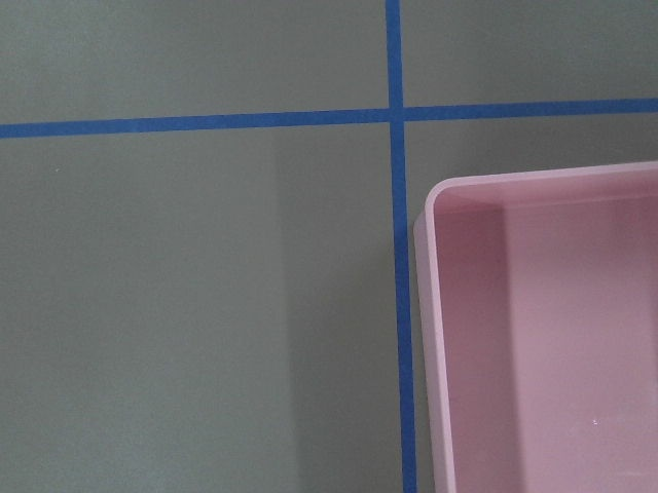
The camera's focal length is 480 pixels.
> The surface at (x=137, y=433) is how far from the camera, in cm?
34.4 cm
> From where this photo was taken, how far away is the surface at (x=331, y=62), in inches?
13.5 in
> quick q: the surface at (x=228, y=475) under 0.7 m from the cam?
yes
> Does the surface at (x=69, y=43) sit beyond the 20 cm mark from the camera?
yes
